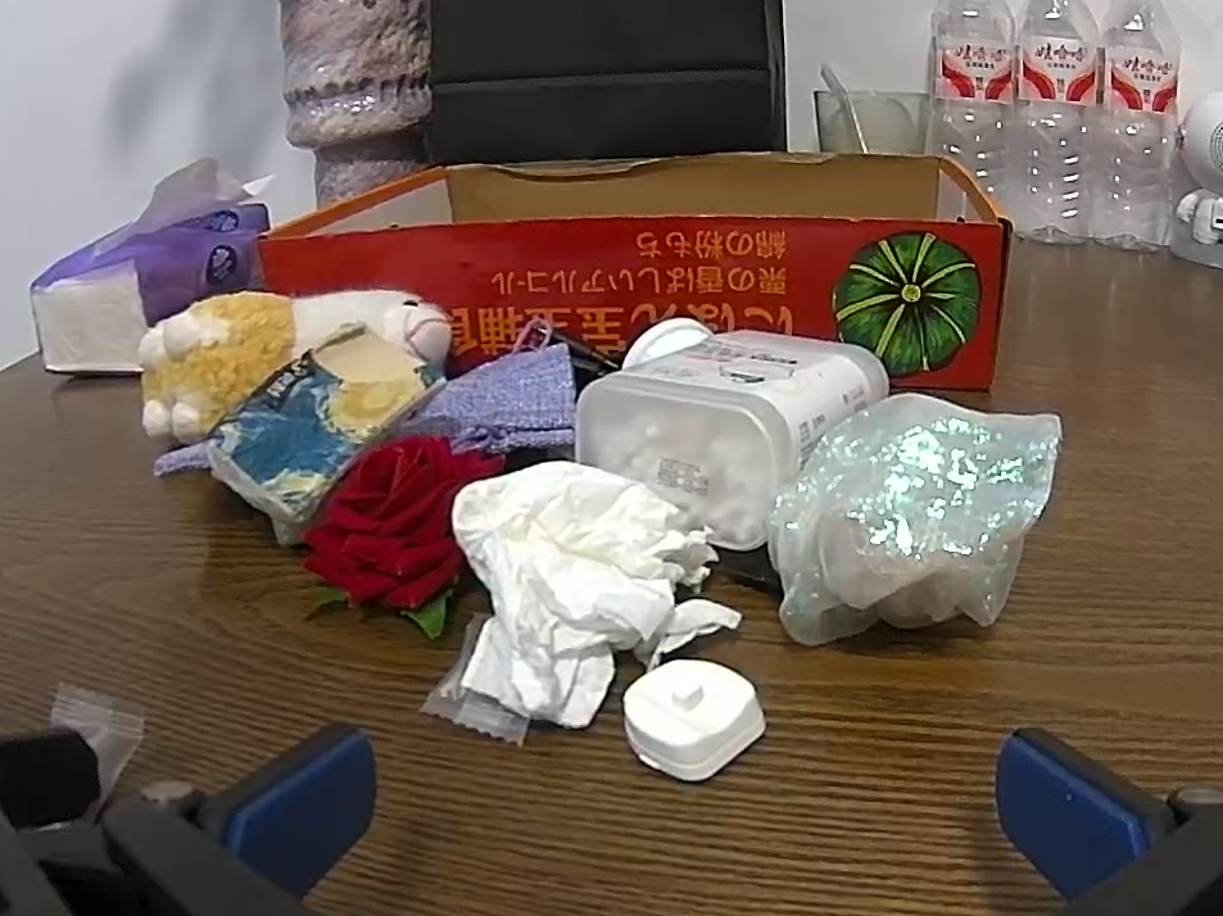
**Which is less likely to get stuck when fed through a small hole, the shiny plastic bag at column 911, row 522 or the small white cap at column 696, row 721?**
the small white cap

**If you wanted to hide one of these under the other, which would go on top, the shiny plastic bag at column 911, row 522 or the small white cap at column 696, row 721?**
the shiny plastic bag

